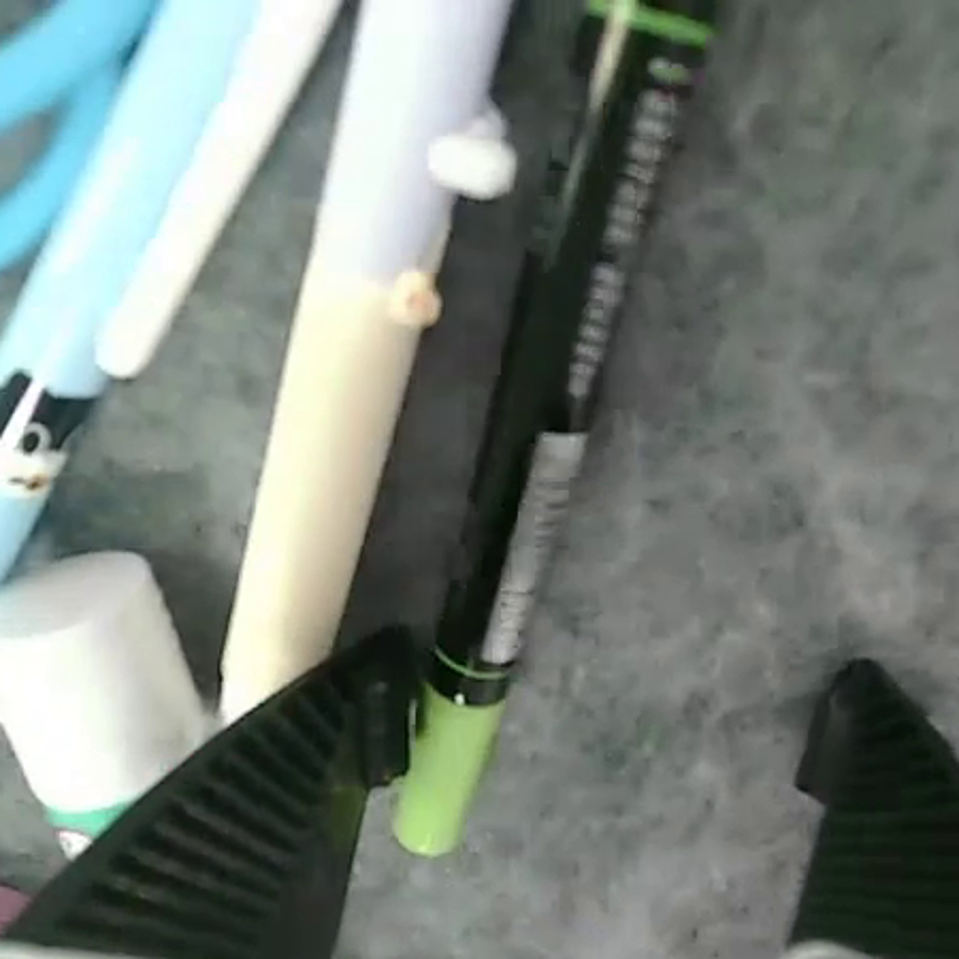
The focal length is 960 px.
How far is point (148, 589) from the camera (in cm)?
11.3
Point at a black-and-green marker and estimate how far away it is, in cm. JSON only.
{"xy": [640, 47], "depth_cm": 8.6}
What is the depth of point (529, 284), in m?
0.098
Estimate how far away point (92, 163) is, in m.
0.098
